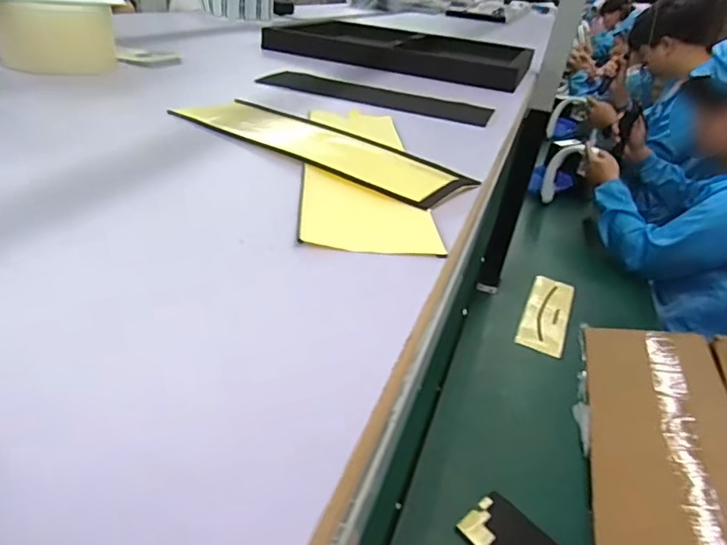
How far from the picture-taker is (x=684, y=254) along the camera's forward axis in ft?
3.971

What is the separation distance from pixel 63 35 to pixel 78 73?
4.2 centimetres

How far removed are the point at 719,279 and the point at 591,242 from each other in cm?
30.4

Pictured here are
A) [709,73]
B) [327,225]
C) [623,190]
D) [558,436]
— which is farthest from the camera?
[623,190]

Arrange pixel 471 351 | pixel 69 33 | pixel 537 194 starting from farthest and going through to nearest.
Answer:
pixel 537 194
pixel 471 351
pixel 69 33

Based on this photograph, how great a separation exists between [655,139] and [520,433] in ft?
5.125

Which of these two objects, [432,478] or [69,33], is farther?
[432,478]

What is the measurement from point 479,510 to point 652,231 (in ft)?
2.918

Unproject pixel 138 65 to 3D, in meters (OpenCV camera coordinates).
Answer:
(-0.298, -0.273, 0.646)

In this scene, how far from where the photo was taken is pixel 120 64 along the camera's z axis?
0.630 meters

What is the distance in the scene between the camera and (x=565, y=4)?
872 millimetres

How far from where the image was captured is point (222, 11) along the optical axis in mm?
1108

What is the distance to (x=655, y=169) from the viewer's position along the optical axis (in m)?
1.615

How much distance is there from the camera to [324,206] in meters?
0.336

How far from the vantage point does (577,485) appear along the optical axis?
713 mm

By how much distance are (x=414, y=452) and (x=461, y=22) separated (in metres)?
1.957

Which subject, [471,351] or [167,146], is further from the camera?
[471,351]

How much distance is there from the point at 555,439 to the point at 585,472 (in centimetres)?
6.7

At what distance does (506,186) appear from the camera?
1043 mm

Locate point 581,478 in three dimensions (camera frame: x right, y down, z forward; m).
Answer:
(0.310, 0.293, 0.726)

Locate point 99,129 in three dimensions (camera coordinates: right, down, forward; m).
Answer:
(-0.231, -0.125, 0.426)

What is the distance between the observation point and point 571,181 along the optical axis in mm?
1694
